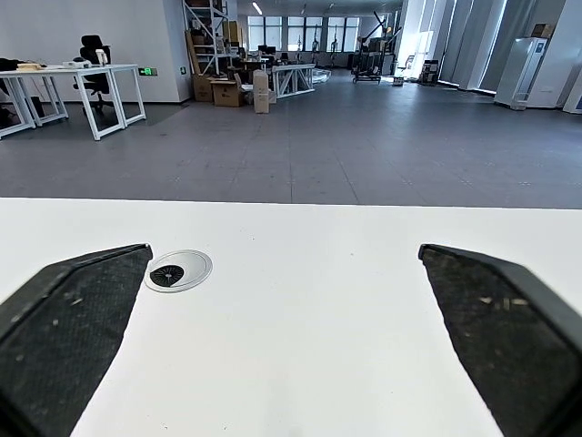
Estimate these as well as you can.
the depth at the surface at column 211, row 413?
7.4in.
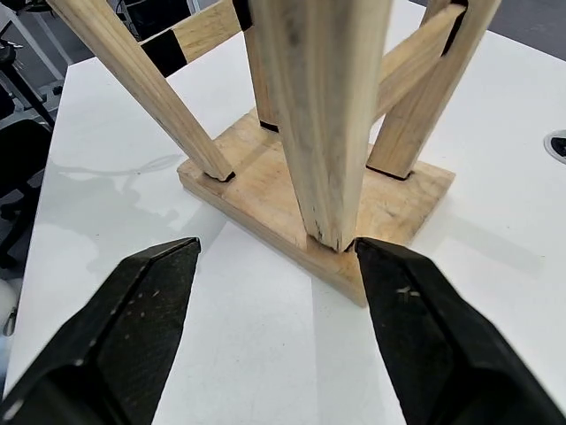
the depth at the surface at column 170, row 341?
3.1in.
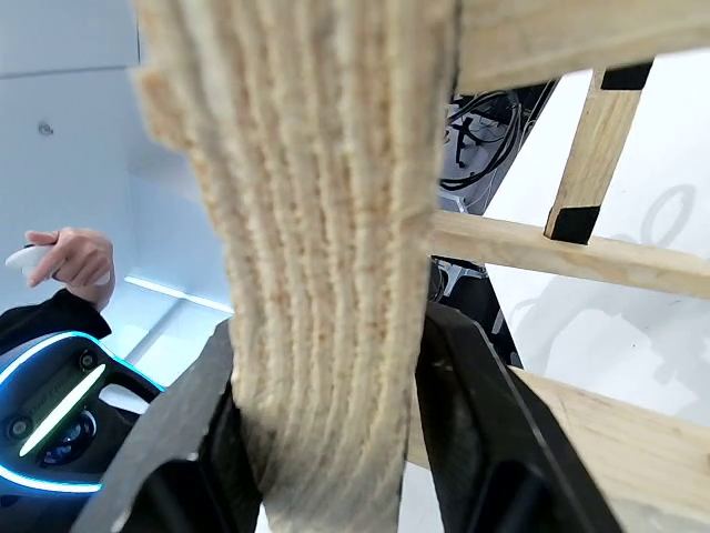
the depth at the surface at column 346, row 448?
2.4in.
